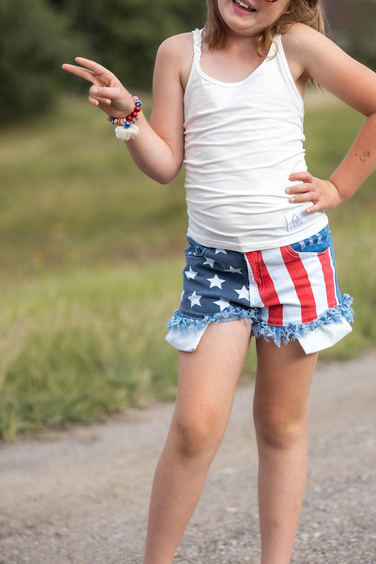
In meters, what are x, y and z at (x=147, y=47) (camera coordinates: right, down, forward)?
(-2.05, -11.89, 40.98)

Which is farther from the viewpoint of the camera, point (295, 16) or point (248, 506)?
point (248, 506)

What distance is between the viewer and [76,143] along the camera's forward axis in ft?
71.6

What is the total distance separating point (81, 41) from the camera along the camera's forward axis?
3354 centimetres

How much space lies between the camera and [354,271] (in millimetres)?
6000

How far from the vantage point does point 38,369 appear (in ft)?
13.7

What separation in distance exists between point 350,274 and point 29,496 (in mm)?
3465

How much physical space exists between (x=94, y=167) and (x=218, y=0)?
16538 millimetres

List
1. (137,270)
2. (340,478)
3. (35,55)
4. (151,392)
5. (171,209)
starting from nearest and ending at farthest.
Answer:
(340,478)
(151,392)
(137,270)
(171,209)
(35,55)

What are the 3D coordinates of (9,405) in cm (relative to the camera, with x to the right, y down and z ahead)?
(-84, 58, 385)

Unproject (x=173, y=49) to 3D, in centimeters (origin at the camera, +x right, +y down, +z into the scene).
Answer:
(-4, -64, 223)

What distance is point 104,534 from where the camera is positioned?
2.87 meters

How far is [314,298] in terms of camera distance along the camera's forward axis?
2.20 meters

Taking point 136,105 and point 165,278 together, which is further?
point 165,278

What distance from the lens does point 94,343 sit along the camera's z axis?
4.51 meters

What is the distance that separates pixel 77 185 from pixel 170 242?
5.74 meters

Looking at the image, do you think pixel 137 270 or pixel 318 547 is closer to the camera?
pixel 318 547

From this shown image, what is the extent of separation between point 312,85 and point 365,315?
3.01 meters

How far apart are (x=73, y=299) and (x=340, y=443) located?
2.34 metres

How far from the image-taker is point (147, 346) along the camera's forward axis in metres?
4.56

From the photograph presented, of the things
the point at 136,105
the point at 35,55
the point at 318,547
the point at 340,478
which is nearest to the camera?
the point at 136,105

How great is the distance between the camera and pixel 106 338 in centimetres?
448

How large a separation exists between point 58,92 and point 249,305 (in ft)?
95.5
